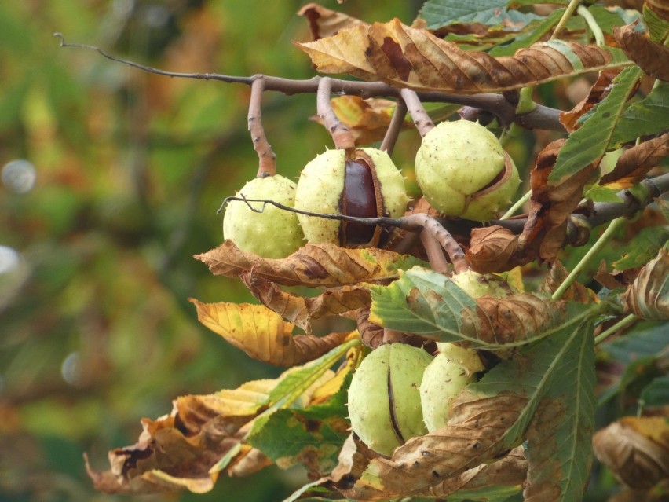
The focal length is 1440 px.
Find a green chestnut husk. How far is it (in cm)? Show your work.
Position in the image: (349, 196)
Edge pixels: (297, 215), (402, 176)
Size in the image = sqrt((402 - 297)^2 + (215 - 176)^2) = 112 px
Actual size ≈ 5.2 cm
Distance = focal length * actual size / size in the image = 1440 * 5.2 / 112 = 66.9 cm
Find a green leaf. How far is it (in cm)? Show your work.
Position in the image: (453, 311)
Edge pixels: (371, 297), (577, 320)
Size in the image = sqrt((577 - 371)^2 + (320 - 297)^2) = 207 px
Actual size ≈ 8.7 cm
Distance = focal length * actual size / size in the image = 1440 * 8.7 / 207 = 60.5 cm
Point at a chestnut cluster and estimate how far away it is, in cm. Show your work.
Position in the image: (374, 191)
Edge pixels: (223, 226), (510, 160)
Size in the image = sqrt((510 - 223)^2 + (226 - 160)^2) = 294 px
Actual size ≈ 13.8 cm
Distance = focal length * actual size / size in the image = 1440 * 13.8 / 294 = 67.6 cm
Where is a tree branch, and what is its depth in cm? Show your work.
Position in the image: (363, 92)
Edge pixels: (61, 45), (560, 123)
Size in the image = sqrt((560 - 61)^2 + (123 - 45)^2) = 505 px
Actual size ≈ 25.7 cm
Distance = focal length * actual size / size in the image = 1440 * 25.7 / 505 = 73.3 cm
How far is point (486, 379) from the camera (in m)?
0.622
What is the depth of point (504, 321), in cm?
60.8
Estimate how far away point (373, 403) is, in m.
0.641
